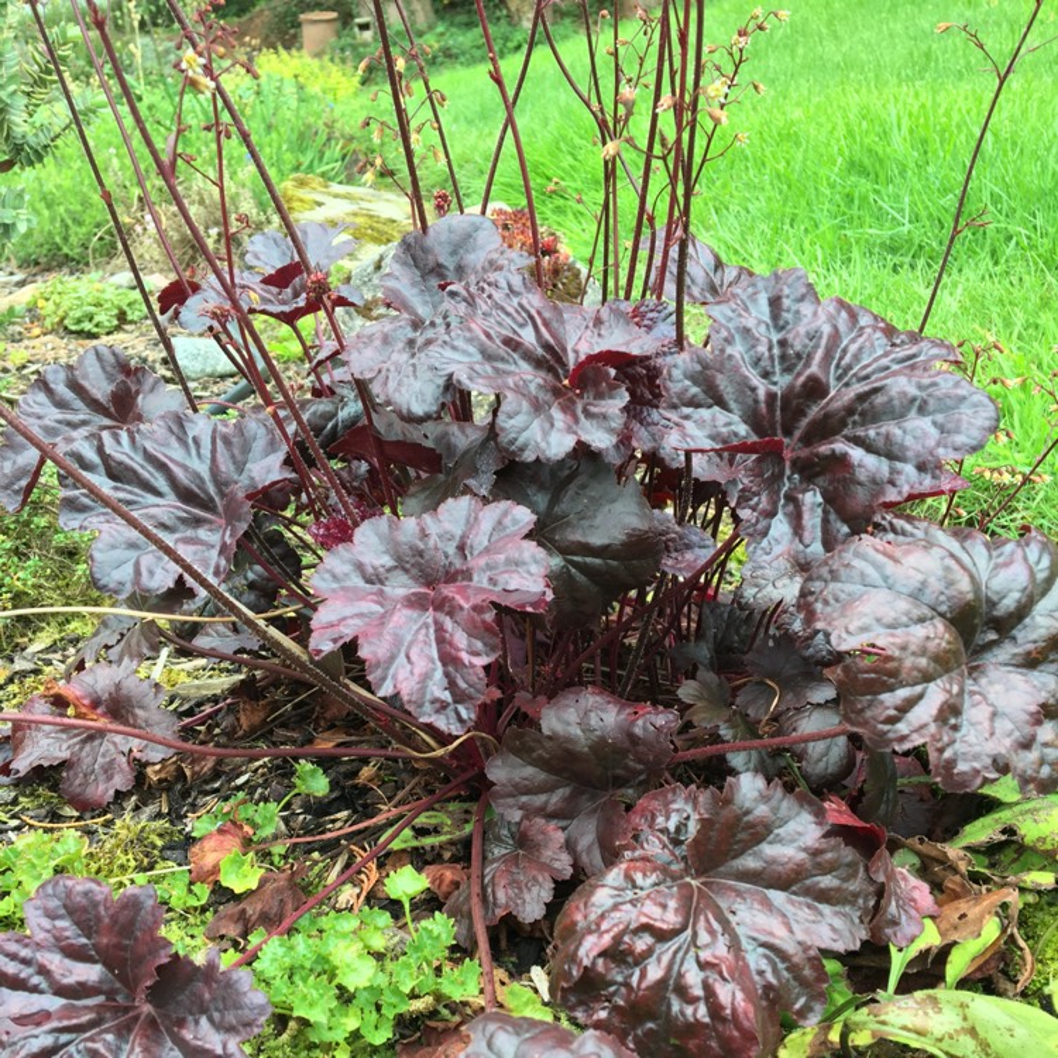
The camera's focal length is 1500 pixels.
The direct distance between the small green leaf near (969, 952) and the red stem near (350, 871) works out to 10 inches.
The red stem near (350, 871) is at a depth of 26 inches.
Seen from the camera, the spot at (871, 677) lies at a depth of 22 inches.
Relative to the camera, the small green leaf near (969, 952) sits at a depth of 23 inches.
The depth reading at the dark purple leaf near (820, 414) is 24 inches.
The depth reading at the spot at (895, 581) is 22 inches.
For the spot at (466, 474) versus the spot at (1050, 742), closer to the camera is the spot at (1050, 742).
